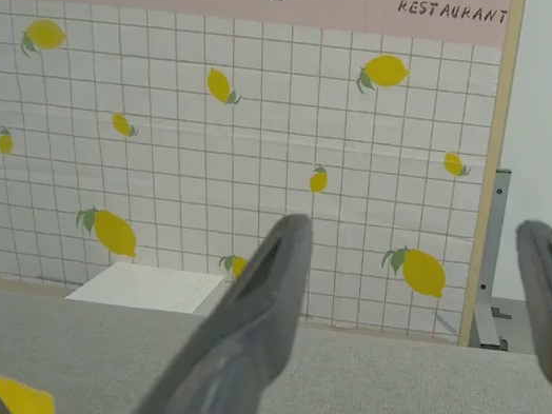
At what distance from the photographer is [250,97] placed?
0.911 m

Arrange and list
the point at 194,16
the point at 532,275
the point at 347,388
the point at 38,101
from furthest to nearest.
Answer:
the point at 38,101, the point at 194,16, the point at 347,388, the point at 532,275

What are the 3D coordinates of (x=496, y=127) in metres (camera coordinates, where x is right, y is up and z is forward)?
(0.359, 0.130, 0.799)

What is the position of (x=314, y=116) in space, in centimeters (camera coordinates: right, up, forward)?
(6.6, 15.4, 88.7)

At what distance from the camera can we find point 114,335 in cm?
46.3

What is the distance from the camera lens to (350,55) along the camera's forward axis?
83.7 centimetres

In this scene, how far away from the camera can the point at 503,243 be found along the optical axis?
40.17 inches

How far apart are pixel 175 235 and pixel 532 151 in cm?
71.0

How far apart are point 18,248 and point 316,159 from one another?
0.638m

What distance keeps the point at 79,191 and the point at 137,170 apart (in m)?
0.129

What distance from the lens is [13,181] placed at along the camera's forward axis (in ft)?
3.626

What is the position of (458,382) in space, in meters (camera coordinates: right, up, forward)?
(0.140, -0.138, 0.390)

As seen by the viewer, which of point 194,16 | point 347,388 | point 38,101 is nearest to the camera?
point 347,388

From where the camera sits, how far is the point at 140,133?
39.09 inches

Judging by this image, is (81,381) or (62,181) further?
(62,181)

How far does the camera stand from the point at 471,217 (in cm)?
85.7

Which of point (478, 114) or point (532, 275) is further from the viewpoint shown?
point (478, 114)

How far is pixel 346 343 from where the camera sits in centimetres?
45.0

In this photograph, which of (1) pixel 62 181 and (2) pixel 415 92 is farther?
(1) pixel 62 181

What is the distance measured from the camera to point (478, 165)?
32.55 inches

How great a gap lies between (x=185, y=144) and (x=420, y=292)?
0.498 meters

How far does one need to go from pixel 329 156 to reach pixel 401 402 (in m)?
0.579

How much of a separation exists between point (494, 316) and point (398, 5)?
0.671 metres
